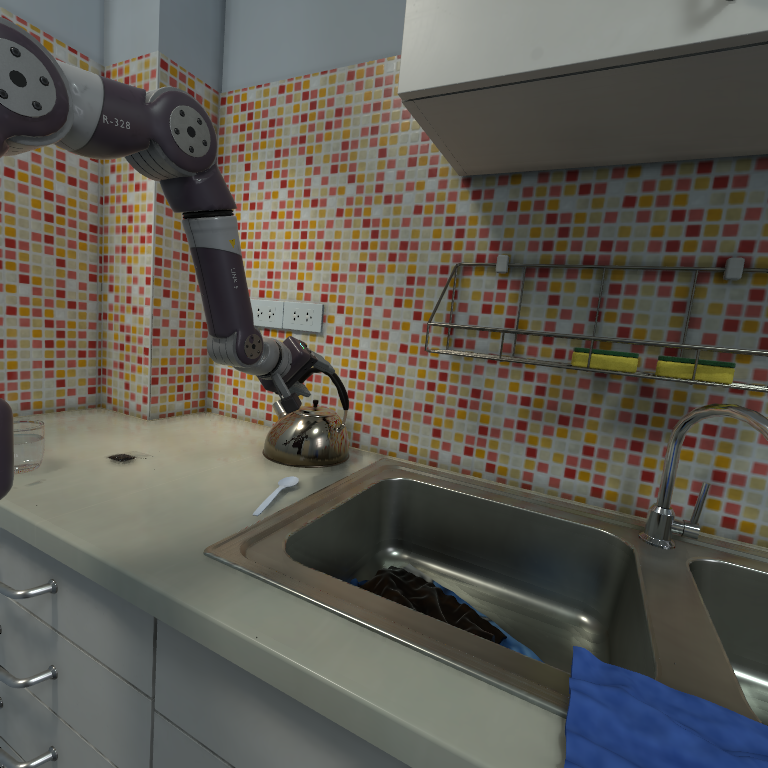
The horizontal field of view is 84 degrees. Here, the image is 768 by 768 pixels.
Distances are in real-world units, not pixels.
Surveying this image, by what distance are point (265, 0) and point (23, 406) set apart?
1168 millimetres

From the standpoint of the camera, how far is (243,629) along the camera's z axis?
40.0 centimetres

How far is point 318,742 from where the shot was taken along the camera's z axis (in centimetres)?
39.2

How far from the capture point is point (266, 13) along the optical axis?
1062 millimetres

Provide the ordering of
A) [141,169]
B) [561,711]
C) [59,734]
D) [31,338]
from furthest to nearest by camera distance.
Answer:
1. [31,338]
2. [59,734]
3. [141,169]
4. [561,711]

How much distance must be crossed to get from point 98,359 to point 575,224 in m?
1.218

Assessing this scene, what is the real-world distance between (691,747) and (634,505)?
52.4cm

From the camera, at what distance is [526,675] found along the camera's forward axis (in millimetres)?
385

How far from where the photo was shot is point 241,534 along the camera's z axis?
0.569 m

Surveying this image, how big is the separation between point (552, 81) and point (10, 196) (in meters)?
1.120

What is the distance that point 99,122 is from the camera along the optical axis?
412mm

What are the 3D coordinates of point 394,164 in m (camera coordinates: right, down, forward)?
(0.023, -0.484, 0.932)

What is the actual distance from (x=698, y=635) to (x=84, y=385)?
135.8 cm

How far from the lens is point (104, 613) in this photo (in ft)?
1.758

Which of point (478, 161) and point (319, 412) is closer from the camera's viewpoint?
point (478, 161)

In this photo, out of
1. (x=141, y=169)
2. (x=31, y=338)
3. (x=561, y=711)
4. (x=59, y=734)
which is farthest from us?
(x=31, y=338)

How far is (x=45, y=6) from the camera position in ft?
3.119

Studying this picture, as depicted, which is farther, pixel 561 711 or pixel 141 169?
pixel 141 169

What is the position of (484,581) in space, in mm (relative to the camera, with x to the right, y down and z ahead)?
(190, 374, 799)

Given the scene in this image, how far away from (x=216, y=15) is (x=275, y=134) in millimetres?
365

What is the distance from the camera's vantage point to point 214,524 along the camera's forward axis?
59.3 cm

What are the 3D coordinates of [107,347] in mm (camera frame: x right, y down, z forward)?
(-750, -99, 1145)

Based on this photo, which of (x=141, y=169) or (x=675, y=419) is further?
(x=675, y=419)
